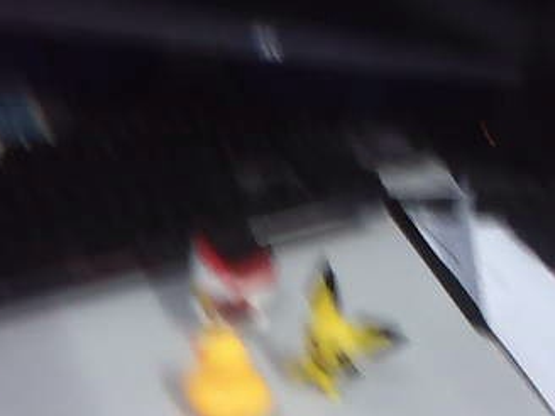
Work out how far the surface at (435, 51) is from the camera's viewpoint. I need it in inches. The camera is 27.0 in from the surface at (435, 51).
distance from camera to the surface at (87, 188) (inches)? 21.0 in from the camera.
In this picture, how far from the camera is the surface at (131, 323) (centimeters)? Roughly 49.0 cm from the viewpoint.
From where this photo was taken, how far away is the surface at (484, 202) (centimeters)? It's roughly 76.6 cm from the lens.
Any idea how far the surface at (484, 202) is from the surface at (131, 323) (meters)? Straight line: 0.414 m.
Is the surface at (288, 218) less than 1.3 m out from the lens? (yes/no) yes
